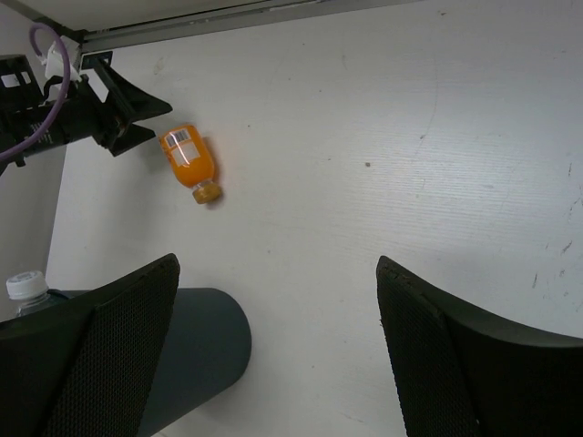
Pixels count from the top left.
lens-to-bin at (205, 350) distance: 42.5 centimeters.
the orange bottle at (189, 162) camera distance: 54.3 centimeters.
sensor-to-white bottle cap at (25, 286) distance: 33.5 centimeters.
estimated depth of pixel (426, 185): 43.2 centimeters.
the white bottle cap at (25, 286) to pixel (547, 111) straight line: 56.0 centimeters.
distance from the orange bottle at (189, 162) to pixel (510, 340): 53.0 centimeters.
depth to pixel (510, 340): 6.4 centimeters.
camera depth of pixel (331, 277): 48.0 centimeters.
